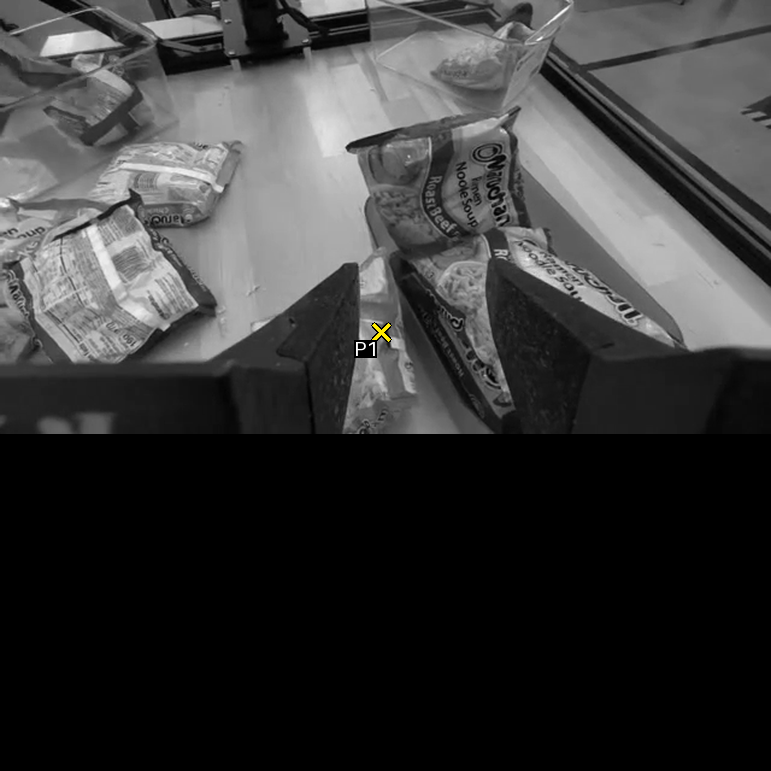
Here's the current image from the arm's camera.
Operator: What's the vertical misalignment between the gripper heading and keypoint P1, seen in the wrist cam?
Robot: Down: 10.4 cm.
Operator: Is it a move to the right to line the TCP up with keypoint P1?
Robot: No.
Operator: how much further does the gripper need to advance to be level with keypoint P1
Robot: Approx. 11.5 cm.
